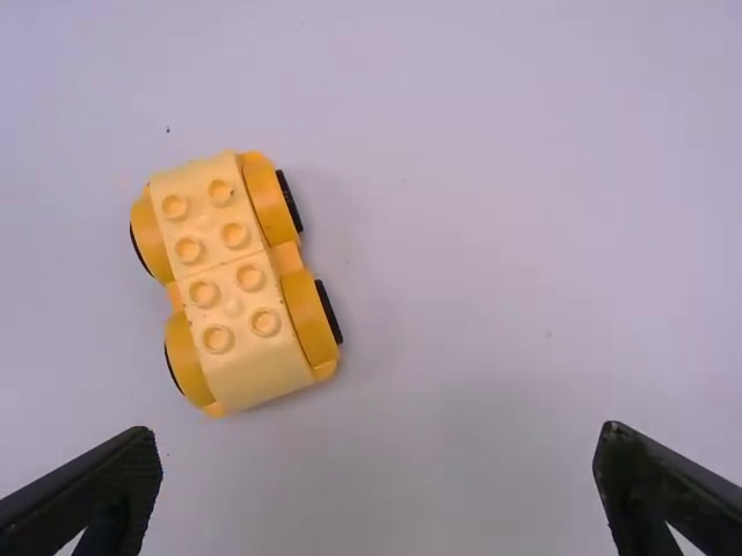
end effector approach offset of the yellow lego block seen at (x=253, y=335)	2 in
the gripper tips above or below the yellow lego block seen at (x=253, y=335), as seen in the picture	below
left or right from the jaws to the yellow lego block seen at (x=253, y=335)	left
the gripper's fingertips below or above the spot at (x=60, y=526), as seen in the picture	above
